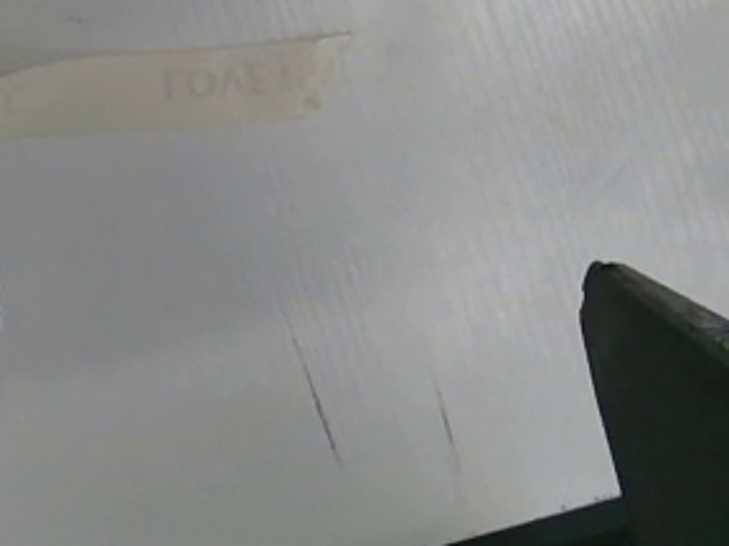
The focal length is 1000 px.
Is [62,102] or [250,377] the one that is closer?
[62,102]

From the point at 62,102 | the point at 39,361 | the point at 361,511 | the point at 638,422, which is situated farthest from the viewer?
the point at 361,511

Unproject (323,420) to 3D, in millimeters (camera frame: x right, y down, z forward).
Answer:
(-15, 51, 356)

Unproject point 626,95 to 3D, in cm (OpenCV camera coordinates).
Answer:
(8.4, -5.7, 32.1)

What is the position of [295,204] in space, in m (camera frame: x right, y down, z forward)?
(-0.023, -0.023, 0.328)

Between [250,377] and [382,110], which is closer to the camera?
[382,110]

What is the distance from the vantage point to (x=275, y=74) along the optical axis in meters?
0.313

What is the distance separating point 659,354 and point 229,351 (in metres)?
0.239

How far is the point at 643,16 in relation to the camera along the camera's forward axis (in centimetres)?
31.3

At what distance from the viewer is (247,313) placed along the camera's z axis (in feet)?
1.119

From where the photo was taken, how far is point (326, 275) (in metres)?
0.337

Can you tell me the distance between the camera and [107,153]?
0.320 metres

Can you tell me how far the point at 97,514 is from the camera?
36.5 cm

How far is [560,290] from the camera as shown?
1.124 feet

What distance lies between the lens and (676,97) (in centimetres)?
32.2

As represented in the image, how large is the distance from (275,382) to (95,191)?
0.090 m

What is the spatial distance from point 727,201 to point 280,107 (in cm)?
15.0

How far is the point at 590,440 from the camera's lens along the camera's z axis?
0.362 m

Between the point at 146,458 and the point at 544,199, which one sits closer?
the point at 544,199

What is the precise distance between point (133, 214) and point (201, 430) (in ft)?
0.269

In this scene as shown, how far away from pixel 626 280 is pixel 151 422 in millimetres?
250

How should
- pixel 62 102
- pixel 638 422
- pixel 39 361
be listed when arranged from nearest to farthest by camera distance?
pixel 638 422
pixel 62 102
pixel 39 361

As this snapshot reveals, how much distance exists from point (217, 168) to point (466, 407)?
120 millimetres
